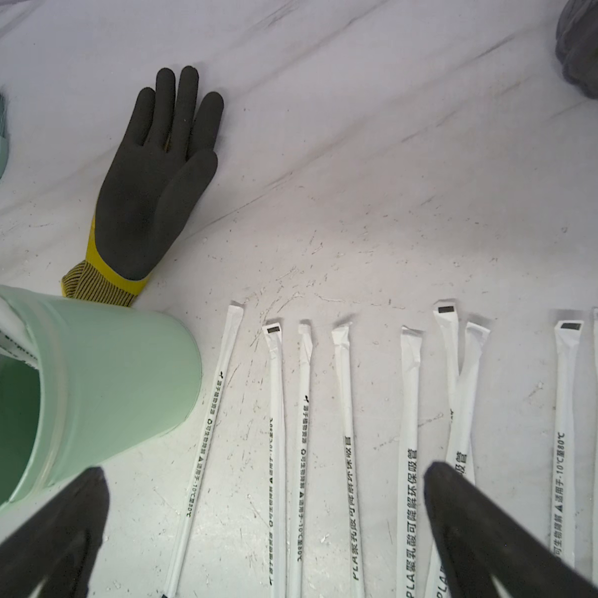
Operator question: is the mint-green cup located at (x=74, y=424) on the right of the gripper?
no

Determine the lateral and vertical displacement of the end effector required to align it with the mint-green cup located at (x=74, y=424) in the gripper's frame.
9.1 centimetres left / 3.6 centimetres down

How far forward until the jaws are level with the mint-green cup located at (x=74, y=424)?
5.4 centimetres

